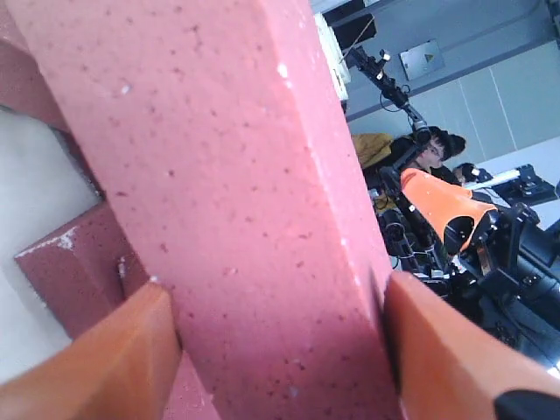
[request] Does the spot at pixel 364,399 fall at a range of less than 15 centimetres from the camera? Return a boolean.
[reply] True
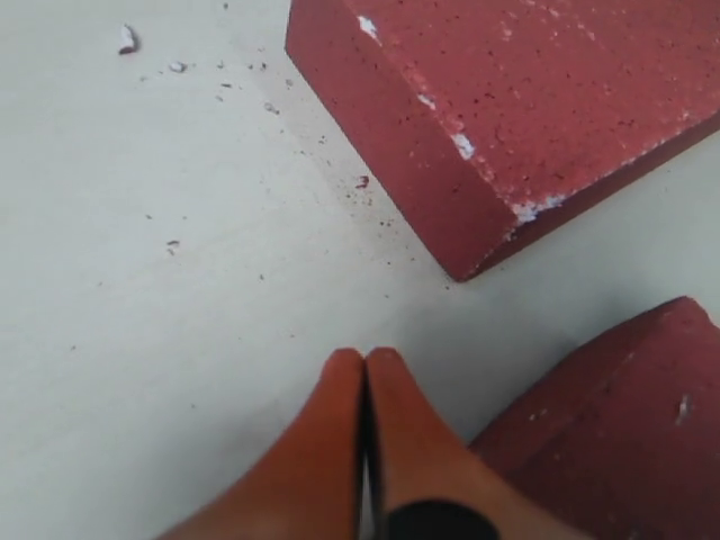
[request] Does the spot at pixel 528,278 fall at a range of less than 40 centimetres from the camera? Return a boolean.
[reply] True
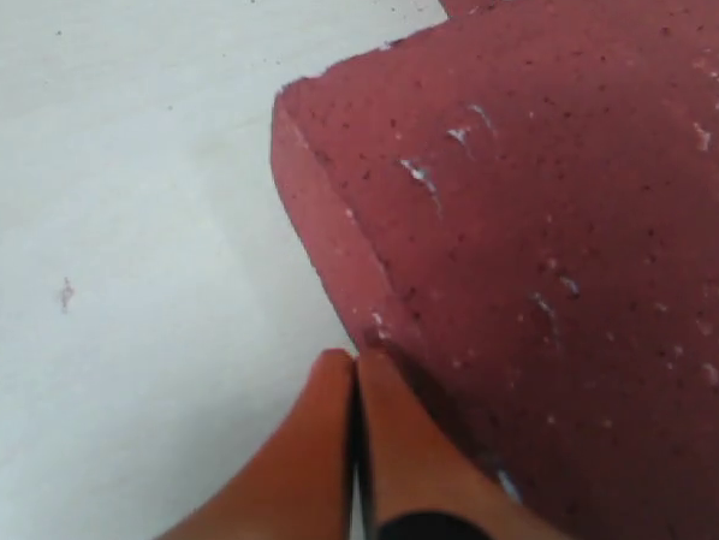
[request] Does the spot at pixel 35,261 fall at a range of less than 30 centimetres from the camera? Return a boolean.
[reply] True
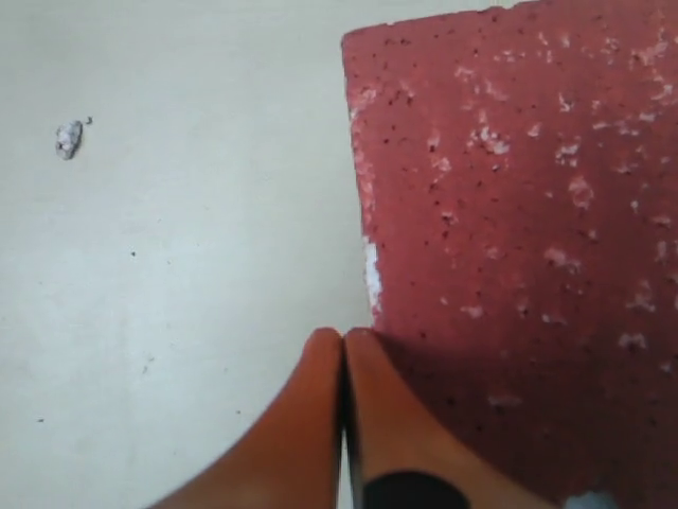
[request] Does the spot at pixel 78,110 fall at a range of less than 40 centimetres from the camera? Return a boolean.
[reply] True
